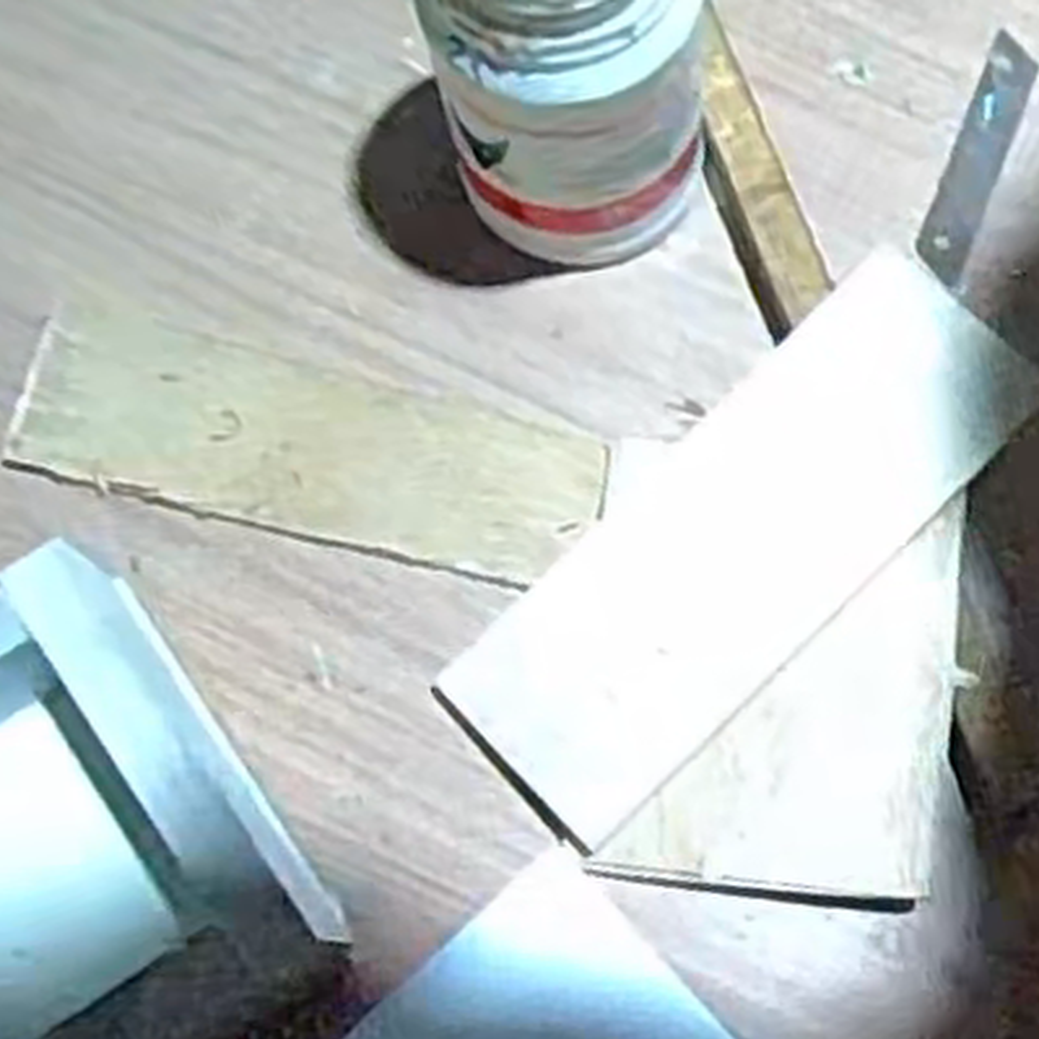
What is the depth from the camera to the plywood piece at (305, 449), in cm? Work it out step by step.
Edge pixels: (25, 378), (592, 520)
Real span across the view ≈ 18.3 cm
Span in pixels = √((592 − 25)² + (520 − 378)²) = 585 px
Focal length ≈ 1570 px
Distance = focal length × real span / span in pixels = 1570 × 18.3 / 585 = 49.1 cm
